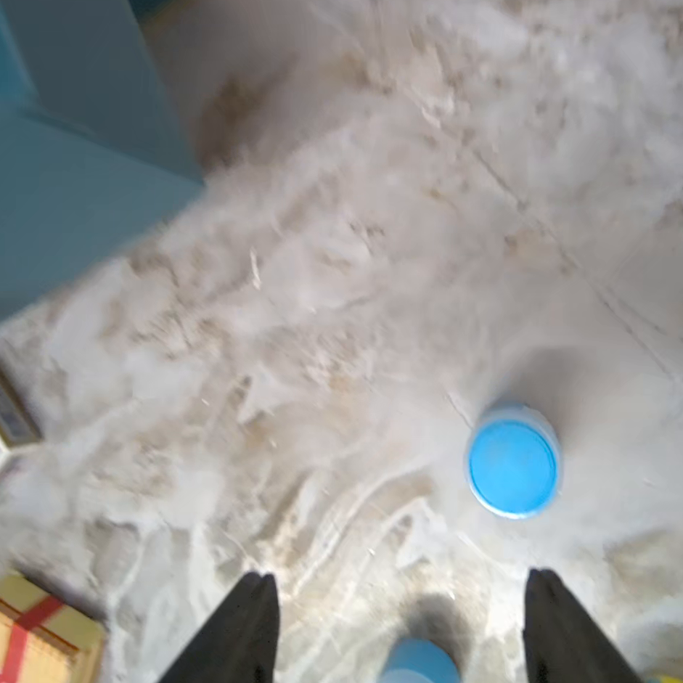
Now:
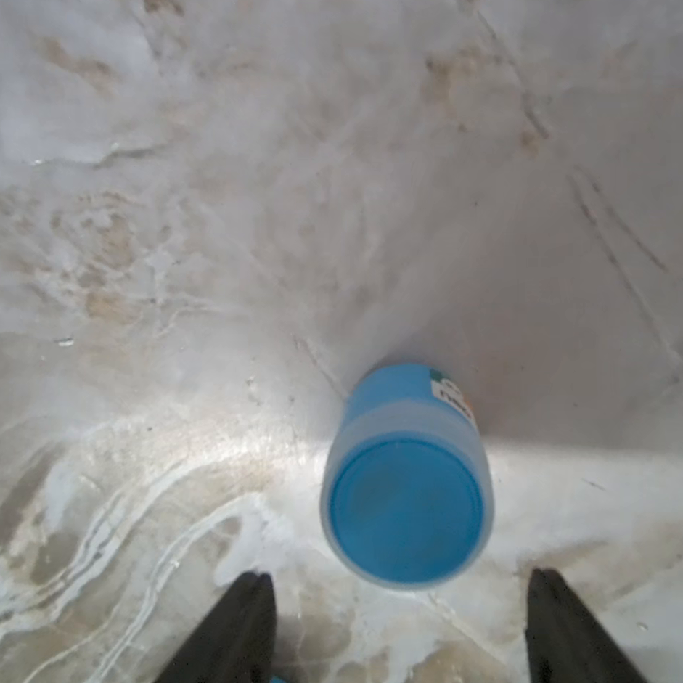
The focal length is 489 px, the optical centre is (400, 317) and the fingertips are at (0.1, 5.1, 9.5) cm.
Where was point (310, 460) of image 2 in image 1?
[454, 471]
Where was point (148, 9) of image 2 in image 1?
[368, 235]
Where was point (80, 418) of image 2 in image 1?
[322, 451]
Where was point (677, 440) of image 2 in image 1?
out of view
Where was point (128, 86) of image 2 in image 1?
[358, 269]
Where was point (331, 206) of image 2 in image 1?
[459, 316]
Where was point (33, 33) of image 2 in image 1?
[316, 252]
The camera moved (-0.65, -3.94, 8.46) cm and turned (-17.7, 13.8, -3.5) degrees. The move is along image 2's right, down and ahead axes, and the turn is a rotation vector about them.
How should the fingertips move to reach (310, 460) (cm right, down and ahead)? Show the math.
Match in image 1: (454, 471)
Lens distortion: small
Without the rotation = (454, 471) rotated by (17.7, -13.8, 3.5) degrees = (330, 314)
Disparity in y = 314 - 460 = -146 px
Pixels from centre = 314 - 317 = -3 px
Depth = (focal length * move down - pixels from centre * move ahead) / disparity = (489 * (-3.94) - (-3) * 8.46) / (-146) = (-1926.66 - (-25.38)) / (-146) = -1901.28 / (-146) = 13.0 cm
Right of the camera ~ -2.4 cm
Down from the camera ~ 3.6 cm
From the fingertips = (right, down, depth) - fingertips = (-2.4, 3.6, 13.0) - (0.1, 5.1, 9.5) = (-2.5, -1.5, 3.5) cm
Is that point where the fingertips would close? no
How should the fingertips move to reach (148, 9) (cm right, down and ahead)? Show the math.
Match in image 1: (368, 235)
Lens distortion: small
Without the rotation = (368, 235) rotated by (17.7, -13.8, 3.5) degrees = (245, 50)
Disparity in x = 245 - 148 = 97 px
Pixels from centre = 245 - 400 = -155 px
Depth = (focal length * move right - pixels from centre * move ahead) / disparity = (489 * (-0.65) - (-155) * 8.46) / 97 = (-317.85 - (-1311.3)) / 97 = 993.45 / 97 = 10.2 cm
Right of the camera ~ -5.3 cm
Down from the camera ~ -6.0 cm
From the fingertips = (right, down, depth) - fingertips = (-5.3, -6.0, 10.2) - (0.1, 5.1, 9.5) = (-5.4, -11.1, 0.7) cm
Is that point where the fingertips would close? no
